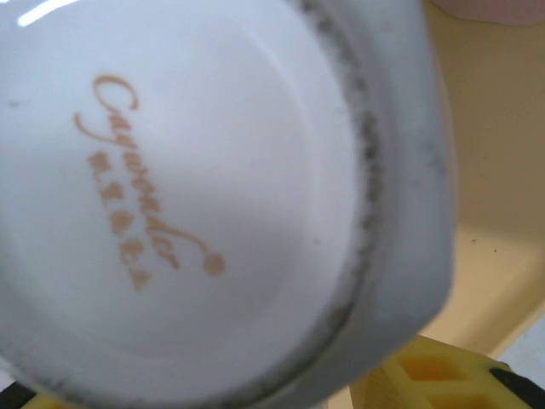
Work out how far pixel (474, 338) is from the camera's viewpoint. Its depth is about 13 cm.
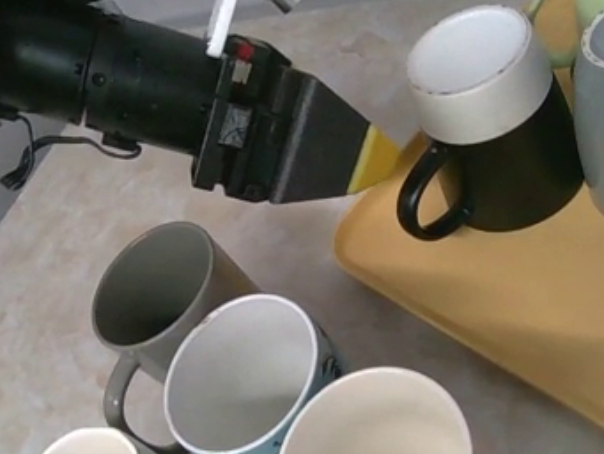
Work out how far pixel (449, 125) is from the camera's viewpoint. Its depth is about 37 cm.
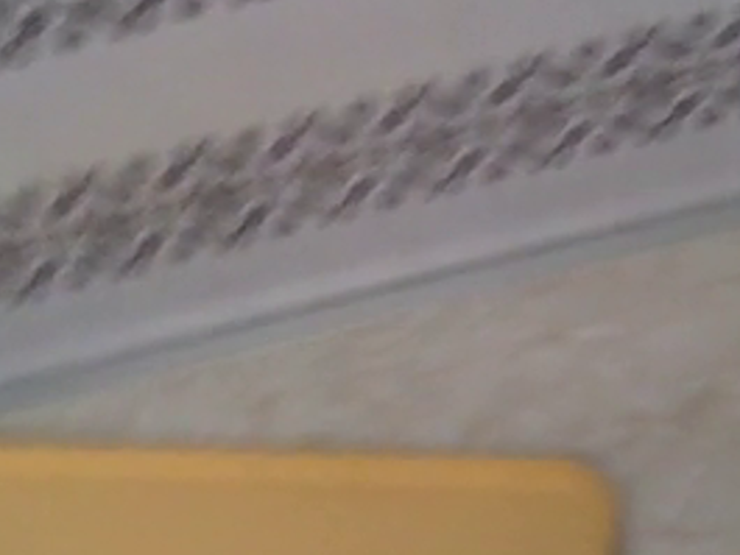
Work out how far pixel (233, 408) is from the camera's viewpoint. Its depth is about 58 cm.
